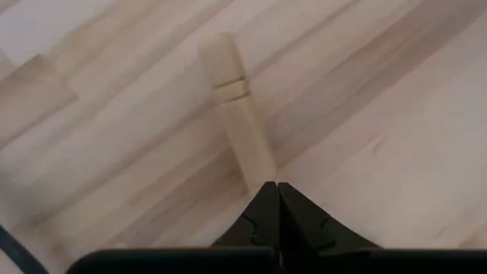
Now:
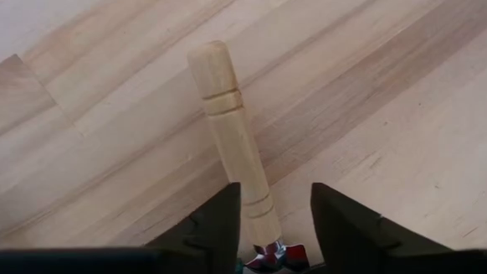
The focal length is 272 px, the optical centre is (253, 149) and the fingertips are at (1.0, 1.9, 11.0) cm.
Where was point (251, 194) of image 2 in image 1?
[261, 179]
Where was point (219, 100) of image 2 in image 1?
[229, 88]
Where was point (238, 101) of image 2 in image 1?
[247, 89]
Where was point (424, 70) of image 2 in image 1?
[422, 56]
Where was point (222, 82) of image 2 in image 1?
[231, 71]
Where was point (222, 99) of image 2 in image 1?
[231, 87]
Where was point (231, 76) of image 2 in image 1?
[238, 66]
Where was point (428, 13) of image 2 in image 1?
[422, 3]
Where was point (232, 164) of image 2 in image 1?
[243, 149]
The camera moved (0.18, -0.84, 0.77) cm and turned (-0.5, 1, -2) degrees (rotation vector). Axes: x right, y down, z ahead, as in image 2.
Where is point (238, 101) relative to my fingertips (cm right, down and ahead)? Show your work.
Same point in image 1: (247, 89)
Lens distortion: small
Corrected for the turn = (247, 89) rotated by (0.5, -1, 2) degrees = (244, 86)
Shift in y = 86 - 101 = -15 px
Pixels from centre = 86 - 149 = -63 px
Depth = (focal length × move down - pixels from centre × move ahead) / shift = (272 × (-0.84) - (-63) × 0.77) / (-15) = (-228.48 - (-48.51)) / (-15) = -179.97 / (-15) = 12.0 cm
Right of the camera = (x - centre x) × depth / focal length = (238 - 253) × 12.0 / 272 = -0.7 cm
Down from the camera = (y - centre y) × depth / focal length = (101 - 149) × 12.0 / 272 = -2.1 cm
From the fingertips = (right, down, depth) - fingertips = (-0.7, -2.1, 12.0) - (1.0, 1.9, 11.0) = (-1.7, -4.0, 1.0) cm
Is that point where the fingertips would close? no
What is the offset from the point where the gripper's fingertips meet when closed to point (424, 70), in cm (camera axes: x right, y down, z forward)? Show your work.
Same point in image 1: (422, 56)
Lens distortion: small
Corrected for the turn = (422, 56) rotated by (0.5, -1, 2) degrees = (419, 60)
Shift in y = 60 - 70 = -10 px
Pixels from centre = 60 - 149 = -89 px
Depth = (focal length × move down - pixels from centre × move ahead) / shift = (272 × (-0.84) - (-89) × 0.77) / (-10) = (-228.48 - (-68.53)) / (-10) = -159.95 / (-10) = 16.0 cm
Right of the camera ≈ 10.2 cm
Down from the camera ≈ -4.7 cm
From the fingertips = (right, down, depth) - fingertips = (10.2, -4.7, 16.0) - (1.0, 1.9, 11.0) = (9.2, -6.6, 5.0) cm
Is that point where the fingertips would close? no
